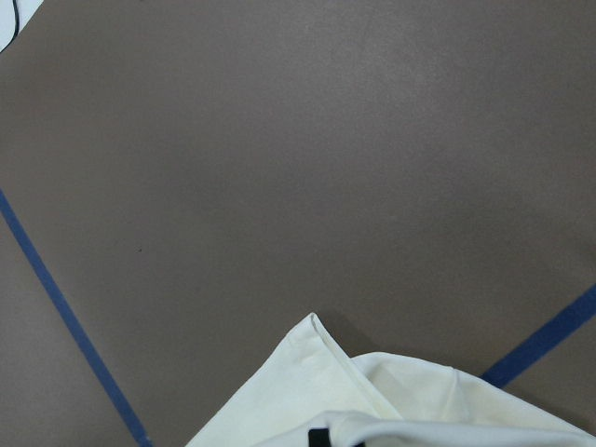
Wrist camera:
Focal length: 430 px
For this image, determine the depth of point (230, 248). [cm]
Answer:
About 26.0 centimeters.
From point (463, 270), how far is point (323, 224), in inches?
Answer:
About 3.0 inches.
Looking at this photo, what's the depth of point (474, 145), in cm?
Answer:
About 21.8 centimeters.
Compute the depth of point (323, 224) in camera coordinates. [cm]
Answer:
About 24.1 centimeters.
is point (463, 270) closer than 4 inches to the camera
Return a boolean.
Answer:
False
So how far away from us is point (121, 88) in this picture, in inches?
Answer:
About 11.9 inches.
